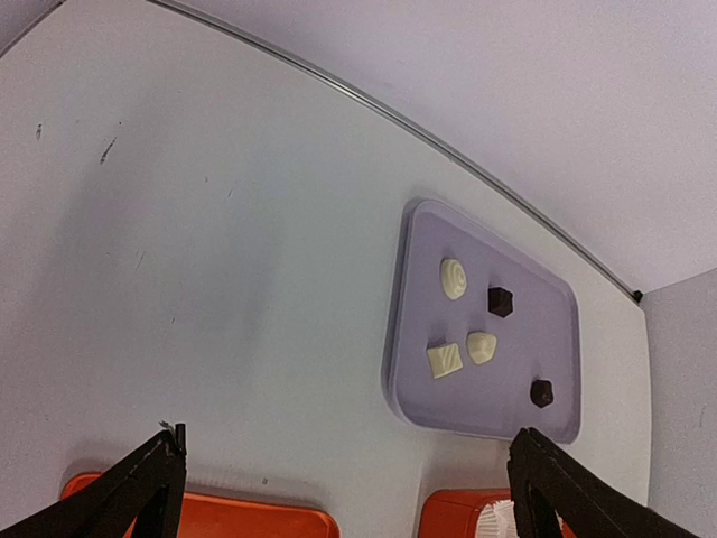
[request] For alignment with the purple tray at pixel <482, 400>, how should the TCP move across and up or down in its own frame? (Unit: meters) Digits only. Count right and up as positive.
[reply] 0.129, -0.177
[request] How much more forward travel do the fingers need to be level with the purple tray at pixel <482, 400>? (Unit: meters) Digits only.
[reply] 0.187
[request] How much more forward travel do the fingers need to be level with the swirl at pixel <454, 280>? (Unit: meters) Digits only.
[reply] 0.252
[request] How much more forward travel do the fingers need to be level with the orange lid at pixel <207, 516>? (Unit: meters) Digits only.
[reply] 0.044
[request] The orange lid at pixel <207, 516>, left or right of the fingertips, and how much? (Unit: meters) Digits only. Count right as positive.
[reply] -0.088
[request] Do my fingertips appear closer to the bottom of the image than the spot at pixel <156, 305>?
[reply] yes
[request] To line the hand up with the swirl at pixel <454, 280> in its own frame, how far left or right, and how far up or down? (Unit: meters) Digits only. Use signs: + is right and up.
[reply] 0.101, -0.079
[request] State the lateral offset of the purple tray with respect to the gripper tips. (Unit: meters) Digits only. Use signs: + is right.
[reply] 0.129
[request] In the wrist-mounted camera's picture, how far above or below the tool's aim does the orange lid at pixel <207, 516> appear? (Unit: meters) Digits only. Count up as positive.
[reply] -0.139
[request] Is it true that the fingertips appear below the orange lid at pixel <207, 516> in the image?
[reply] no
